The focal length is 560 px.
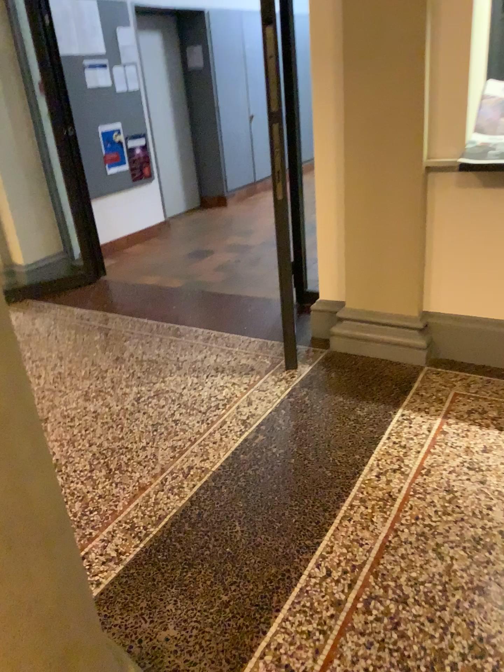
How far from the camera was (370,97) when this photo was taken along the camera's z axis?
8.30ft

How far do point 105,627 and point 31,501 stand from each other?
88 centimetres

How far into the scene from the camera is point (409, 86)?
2443 mm

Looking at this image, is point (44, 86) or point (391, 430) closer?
point (391, 430)

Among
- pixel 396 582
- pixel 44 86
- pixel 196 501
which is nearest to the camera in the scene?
pixel 396 582

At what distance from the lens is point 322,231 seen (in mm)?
2984

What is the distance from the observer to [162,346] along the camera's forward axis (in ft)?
11.1

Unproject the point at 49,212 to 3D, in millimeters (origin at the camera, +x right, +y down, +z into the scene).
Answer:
(-1683, -972, 4668)

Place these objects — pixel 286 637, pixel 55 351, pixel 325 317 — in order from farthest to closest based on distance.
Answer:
pixel 55 351 → pixel 325 317 → pixel 286 637

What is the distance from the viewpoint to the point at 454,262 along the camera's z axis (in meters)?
2.71

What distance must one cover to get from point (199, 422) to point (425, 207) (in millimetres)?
1480

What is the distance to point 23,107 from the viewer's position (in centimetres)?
425

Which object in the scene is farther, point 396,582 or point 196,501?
point 196,501

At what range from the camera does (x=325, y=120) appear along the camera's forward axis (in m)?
2.67

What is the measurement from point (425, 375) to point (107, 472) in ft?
5.11

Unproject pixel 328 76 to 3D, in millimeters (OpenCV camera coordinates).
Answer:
(358, -1169, 2580)

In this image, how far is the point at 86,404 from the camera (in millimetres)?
2812

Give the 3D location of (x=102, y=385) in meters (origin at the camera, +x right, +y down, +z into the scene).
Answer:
(-0.79, 0.31, 2.97)

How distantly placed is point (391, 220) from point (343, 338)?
69 cm

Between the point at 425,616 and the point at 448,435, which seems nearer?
the point at 425,616

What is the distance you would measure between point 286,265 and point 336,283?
0.29 metres

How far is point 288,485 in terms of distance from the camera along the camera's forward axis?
2094mm

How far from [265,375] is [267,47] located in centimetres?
153
